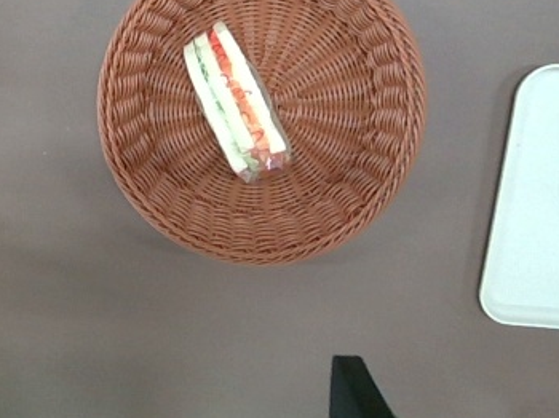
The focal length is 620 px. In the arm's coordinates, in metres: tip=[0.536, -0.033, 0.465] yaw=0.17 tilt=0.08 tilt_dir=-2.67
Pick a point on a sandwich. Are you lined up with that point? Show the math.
Sandwich: at (238, 99)
Where the gripper would land: (219, 131)
Error right in the picture ≈ 0.020 m
Error up in the picture ≈ 0.039 m
Picture right, in the arm's axes = (cos(yaw), sin(yaw)) = (cos(0.17), sin(0.17)) = (0.986, 0.169)
Picture up, in the arm's axes = (-sin(yaw), cos(yaw)) = (-0.169, 0.986)
Move = error right × picture right + error up × picture up = 0.020 × (0.986, 0.169) + 0.039 × (-0.169, 0.986) = (0.013, 0.042) m
Target = tip + move = (0.536, -0.033) + (0.013, 0.042) = (0.549, 0.009) m
Length of the move = √(0.013² + 0.042²) = 0.044 m
Lined up (within 0.02 m)? 0.044 ≥ 0.02, so no
